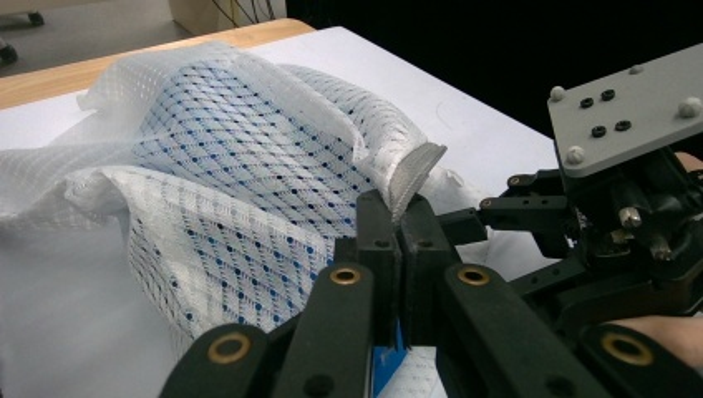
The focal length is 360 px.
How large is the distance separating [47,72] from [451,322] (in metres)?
0.474

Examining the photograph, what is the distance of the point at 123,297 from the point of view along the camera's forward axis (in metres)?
0.197

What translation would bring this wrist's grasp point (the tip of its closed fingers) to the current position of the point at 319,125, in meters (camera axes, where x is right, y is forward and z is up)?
(-0.025, 0.052, 0.041)

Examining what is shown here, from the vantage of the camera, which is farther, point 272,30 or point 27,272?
point 272,30

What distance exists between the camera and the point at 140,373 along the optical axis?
0.172m

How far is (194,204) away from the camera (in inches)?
6.03

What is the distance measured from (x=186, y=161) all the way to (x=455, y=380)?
0.149 m

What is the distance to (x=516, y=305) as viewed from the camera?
0.063 meters

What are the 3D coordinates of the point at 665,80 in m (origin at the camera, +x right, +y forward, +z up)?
(0.114, 0.129, 0.043)

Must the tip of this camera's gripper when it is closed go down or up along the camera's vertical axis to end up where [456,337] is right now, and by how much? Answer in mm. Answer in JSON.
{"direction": "down", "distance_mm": 19}

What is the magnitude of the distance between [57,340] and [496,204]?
0.796 feet

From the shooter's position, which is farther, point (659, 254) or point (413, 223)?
point (659, 254)

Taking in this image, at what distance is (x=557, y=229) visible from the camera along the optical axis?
19.1cm

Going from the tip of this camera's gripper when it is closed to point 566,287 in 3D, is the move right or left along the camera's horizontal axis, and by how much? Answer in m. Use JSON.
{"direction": "right", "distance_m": 0.084}

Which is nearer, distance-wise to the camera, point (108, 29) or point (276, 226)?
point (276, 226)

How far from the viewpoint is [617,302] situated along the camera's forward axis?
138 mm

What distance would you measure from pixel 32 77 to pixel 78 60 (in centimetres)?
141.5

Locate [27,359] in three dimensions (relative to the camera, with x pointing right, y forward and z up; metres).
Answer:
(-0.156, 0.172, -0.077)

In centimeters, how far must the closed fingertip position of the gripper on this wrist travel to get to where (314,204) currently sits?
5.3

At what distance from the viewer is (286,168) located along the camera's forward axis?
6.43 inches

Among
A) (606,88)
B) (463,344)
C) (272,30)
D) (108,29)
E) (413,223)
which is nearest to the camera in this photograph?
(463,344)

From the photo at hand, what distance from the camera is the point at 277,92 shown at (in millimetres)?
175

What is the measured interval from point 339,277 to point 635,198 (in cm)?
11.6

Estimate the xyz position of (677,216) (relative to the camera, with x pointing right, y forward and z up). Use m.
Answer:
(0.113, 0.124, -0.006)

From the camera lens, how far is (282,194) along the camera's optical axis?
160mm

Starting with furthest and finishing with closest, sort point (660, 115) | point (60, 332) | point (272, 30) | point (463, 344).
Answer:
point (272, 30) > point (60, 332) > point (660, 115) > point (463, 344)

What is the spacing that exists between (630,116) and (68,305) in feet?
0.893
